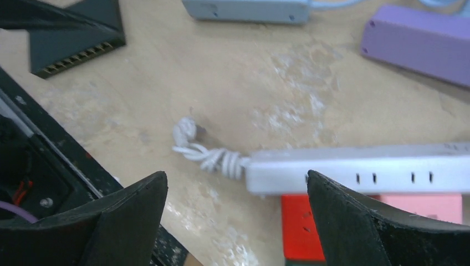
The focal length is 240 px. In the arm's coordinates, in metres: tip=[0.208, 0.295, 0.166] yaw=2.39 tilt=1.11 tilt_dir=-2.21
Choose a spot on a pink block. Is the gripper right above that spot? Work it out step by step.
Pink block: pixel (432, 204)
Spot straight below the gripper: (256, 187)
Gap right in the picture ≈ 0.141 m
Gap up in the picture ≈ -0.016 m
Picture right, in the arm's axes = (cos(yaw), sin(yaw)) = (cos(2.39), sin(2.39)) = (-0.731, 0.683)
Picture up, in the arm's axes = (-sin(yaw), cos(yaw)) = (-0.683, -0.731)
Move = gap right × picture right + gap up × picture up = 0.141 × (-0.731, 0.683) + (-0.016) × (-0.683, -0.731) = (-0.092, 0.108) m
Goal = tip + move = (0.208, 0.295) + (-0.092, 0.108) = (0.116, 0.403) m
Length of the move = √((-0.092)² + 0.108²) = 0.142 m
Lined up (within 0.02 m)? 0.142 ≥ 0.02, so no
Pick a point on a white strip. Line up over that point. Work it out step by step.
White strip: pixel (360, 166)
Spot straight below the gripper: (256, 187)
Gap right in the picture ≈ 0.089 m
Gap up in the picture ≈ 0.015 m
Picture right, in the arm's axes = (cos(yaw), sin(yaw)) = (cos(2.39), sin(2.39)) = (-0.731, 0.683)
Picture up, in the arm's axes = (-sin(yaw), cos(yaw)) = (-0.683, -0.731)
Move = gap right × picture right + gap up × picture up = 0.089 × (-0.731, 0.683) + 0.015 × (-0.683, -0.731) = (-0.075, 0.050) m
Goal = tip + move = (0.208, 0.295) + (-0.075, 0.050) = (0.133, 0.345) m
Length of the move = √((-0.075)² + 0.050²) = 0.090 m
Lined up already (within 0.02 m)? 0.090 ≥ 0.02, so no
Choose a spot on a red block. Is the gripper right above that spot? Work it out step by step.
Red block: pixel (302, 227)
Spot straight below the gripper: (256, 187)
Gap right in the picture ≈ 0.039 m
Gap up in the picture ≈ -0.035 m
Picture right, in the arm's axes = (cos(yaw), sin(yaw)) = (cos(2.39), sin(2.39)) = (-0.731, 0.683)
Picture up, in the arm's axes = (-sin(yaw), cos(yaw)) = (-0.683, -0.731)
Move = gap right × picture right + gap up × picture up = 0.039 × (-0.731, 0.683) + (-0.035) × (-0.683, -0.731) = (-0.005, 0.052) m
Goal = tip + move = (0.208, 0.295) + (-0.005, 0.052) = (0.203, 0.347) m
Length of the move = √((-0.005)² + 0.052²) = 0.052 m
Lined up (within 0.02 m)? 0.052 ≥ 0.02, so no
